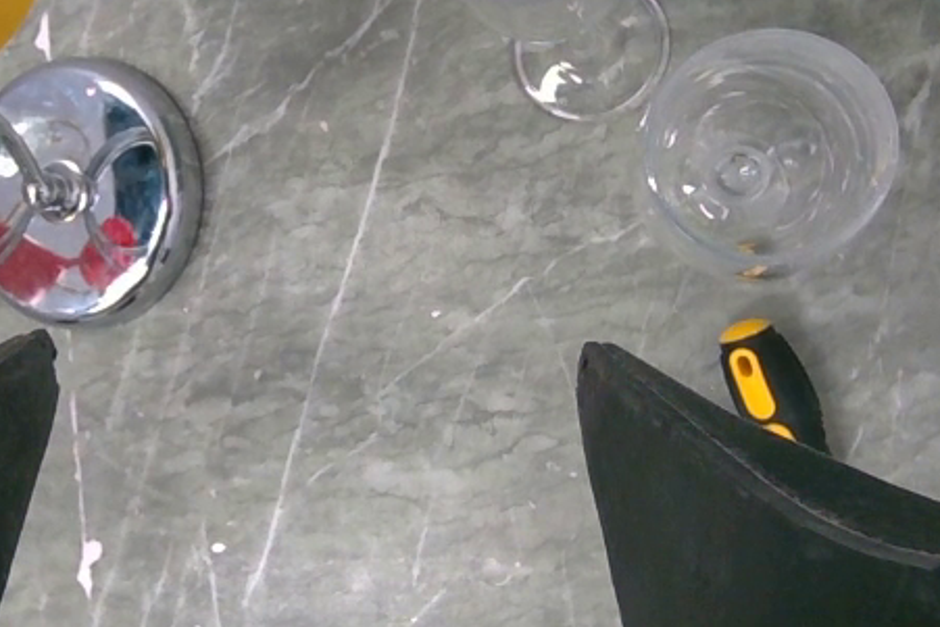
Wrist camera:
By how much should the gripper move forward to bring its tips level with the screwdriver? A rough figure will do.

About 4 inches

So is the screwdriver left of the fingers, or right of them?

Right

